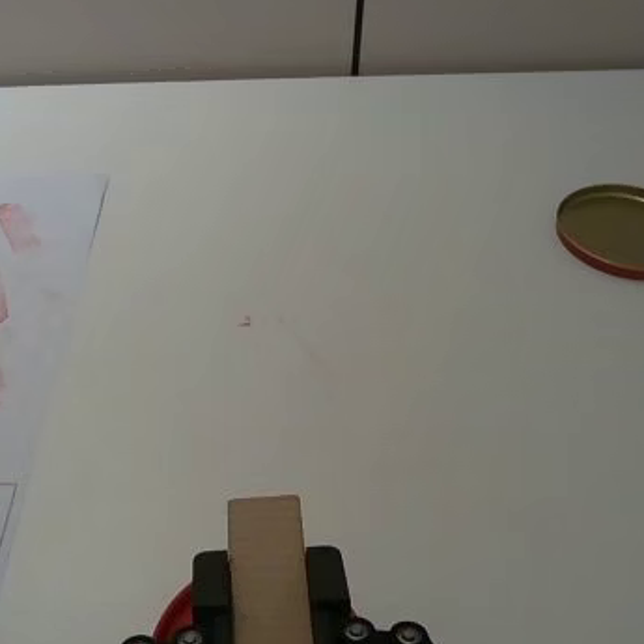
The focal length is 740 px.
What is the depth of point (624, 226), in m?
0.34
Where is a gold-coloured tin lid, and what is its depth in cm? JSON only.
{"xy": [633, 232], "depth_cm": 33.3}
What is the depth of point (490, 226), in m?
0.34
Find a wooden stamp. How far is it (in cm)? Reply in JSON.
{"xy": [267, 560], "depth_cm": 16.4}
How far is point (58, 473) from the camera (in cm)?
26.9
